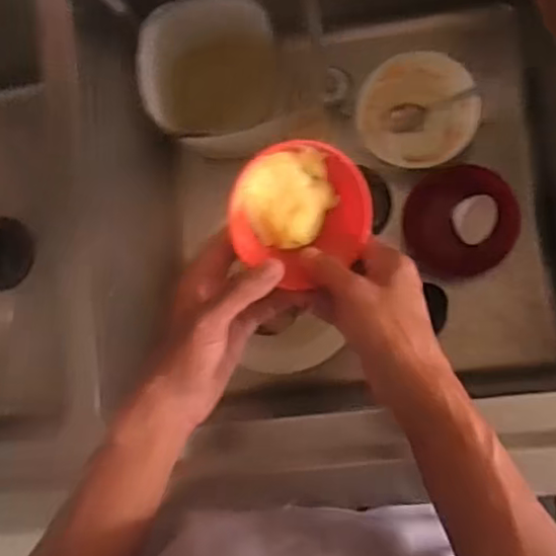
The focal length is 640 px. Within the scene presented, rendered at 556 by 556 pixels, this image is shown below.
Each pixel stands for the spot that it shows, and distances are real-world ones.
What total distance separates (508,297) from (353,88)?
14.08 inches

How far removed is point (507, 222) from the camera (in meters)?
0.807

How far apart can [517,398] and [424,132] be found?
14.63 inches

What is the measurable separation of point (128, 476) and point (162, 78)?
502 millimetres

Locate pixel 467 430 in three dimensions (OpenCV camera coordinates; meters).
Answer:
(0.120, 0.097, 0.405)

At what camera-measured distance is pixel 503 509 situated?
39.3 centimetres

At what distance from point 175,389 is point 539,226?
603 mm

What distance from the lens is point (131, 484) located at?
0.438 metres

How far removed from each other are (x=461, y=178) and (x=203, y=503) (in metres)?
0.518

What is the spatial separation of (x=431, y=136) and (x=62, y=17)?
1.526 feet

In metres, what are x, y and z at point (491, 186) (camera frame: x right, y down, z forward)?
(0.271, -0.115, 0.810)

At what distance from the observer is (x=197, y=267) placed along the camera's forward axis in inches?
19.58

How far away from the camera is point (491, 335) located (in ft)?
3.021

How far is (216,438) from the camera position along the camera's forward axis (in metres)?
0.719

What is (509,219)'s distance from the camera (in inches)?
31.67

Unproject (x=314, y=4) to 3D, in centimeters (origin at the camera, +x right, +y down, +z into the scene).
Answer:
(3.7, -27.2, 64.5)

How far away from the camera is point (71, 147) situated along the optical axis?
0.657m

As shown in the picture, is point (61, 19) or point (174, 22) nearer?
point (61, 19)

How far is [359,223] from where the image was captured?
49.2cm

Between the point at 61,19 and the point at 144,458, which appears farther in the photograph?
the point at 61,19

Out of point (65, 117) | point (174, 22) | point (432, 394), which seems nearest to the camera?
point (432, 394)

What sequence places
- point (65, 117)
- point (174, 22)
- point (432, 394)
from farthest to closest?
point (174, 22) → point (65, 117) → point (432, 394)
